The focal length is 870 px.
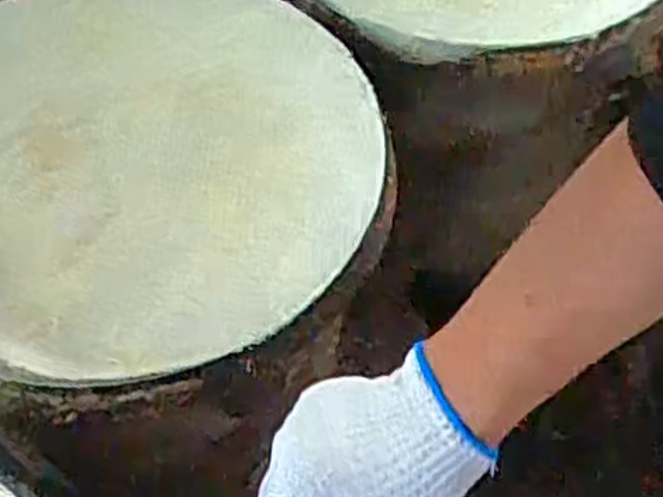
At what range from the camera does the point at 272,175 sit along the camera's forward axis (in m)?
0.631

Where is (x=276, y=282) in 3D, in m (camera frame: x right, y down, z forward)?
(-0.037, 0.022, 0.584)

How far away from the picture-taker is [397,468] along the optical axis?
0.422 meters

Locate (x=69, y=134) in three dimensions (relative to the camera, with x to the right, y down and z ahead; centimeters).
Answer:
(-19.6, -8.5, 64.4)

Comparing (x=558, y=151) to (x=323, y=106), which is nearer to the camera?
(x=323, y=106)

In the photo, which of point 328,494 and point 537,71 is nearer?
point 328,494

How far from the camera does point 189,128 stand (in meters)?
0.643

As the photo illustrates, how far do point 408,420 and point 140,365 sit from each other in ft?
0.646

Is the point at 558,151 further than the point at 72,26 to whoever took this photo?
Yes

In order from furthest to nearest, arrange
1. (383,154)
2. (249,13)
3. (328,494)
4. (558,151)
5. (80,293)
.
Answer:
(558,151) → (249,13) → (383,154) → (80,293) → (328,494)

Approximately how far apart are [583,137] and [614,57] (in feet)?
0.300

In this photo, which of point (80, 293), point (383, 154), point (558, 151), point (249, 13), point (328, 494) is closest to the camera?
point (328, 494)

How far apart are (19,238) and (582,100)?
1.608ft

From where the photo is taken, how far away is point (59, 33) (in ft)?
2.336

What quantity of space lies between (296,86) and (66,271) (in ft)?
0.747

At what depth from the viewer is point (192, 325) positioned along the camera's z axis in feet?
1.848

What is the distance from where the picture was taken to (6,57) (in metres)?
0.683

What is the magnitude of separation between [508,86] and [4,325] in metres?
0.462

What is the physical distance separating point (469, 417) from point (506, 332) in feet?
0.151

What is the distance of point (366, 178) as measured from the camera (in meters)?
0.643

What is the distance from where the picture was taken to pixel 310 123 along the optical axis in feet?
2.170

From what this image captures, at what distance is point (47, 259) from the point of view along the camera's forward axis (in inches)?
22.73

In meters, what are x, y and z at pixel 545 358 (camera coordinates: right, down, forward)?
(0.103, 0.053, 0.432)
